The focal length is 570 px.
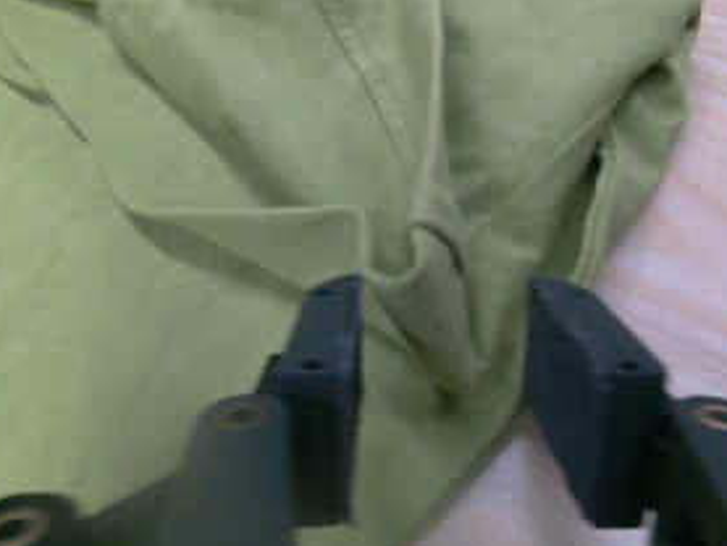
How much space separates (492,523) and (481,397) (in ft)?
0.097

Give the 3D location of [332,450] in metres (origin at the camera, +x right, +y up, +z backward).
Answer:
(-0.004, -0.023, -0.073)

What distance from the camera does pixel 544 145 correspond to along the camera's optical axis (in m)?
0.114

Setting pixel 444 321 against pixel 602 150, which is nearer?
pixel 444 321

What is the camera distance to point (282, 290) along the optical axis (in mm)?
134

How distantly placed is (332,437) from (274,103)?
0.096 metres

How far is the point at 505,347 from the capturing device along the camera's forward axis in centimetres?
10.0

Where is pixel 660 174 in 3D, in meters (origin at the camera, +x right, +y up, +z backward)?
(0.072, 0.024, -0.136)

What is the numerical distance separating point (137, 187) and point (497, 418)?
12.2 cm

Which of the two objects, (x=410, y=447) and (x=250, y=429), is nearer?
(x=250, y=429)

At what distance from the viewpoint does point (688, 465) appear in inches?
2.38

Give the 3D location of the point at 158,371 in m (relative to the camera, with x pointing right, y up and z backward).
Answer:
(-0.049, -0.024, -0.139)

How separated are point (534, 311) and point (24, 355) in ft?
0.428

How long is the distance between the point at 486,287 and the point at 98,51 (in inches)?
6.62

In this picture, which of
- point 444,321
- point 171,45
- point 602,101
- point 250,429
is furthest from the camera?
point 171,45

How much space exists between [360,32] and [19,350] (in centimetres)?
12.0

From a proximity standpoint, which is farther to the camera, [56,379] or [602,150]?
[56,379]

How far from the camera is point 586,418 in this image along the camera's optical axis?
7.3cm

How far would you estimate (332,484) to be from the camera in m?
0.075

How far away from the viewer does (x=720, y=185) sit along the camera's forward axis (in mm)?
134

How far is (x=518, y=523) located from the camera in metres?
0.107

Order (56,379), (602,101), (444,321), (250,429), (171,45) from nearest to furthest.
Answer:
(250,429) → (444,321) → (602,101) → (56,379) → (171,45)

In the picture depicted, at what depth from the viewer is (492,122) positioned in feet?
0.403
